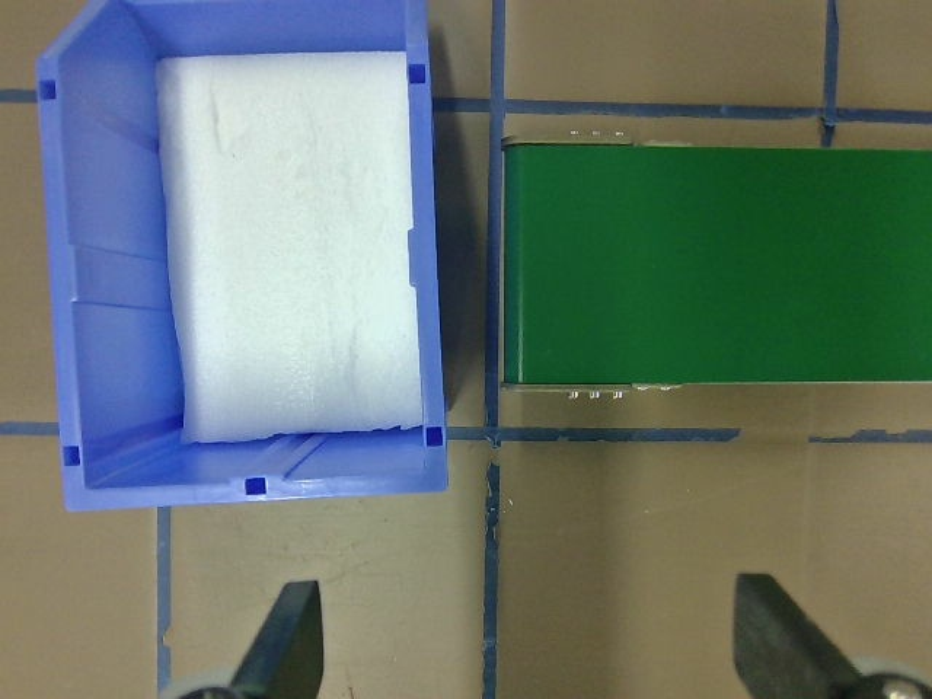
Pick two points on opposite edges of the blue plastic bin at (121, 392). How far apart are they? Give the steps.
Actual size ~ 20.0 cm
Opposite edges: (49, 257), (435, 237)
Size in the image = sqrt((435 - 49)**2 + (257 - 237)**2) = 387 px
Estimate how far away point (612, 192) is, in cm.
42.2
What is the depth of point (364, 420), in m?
0.462
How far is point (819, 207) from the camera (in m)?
0.428
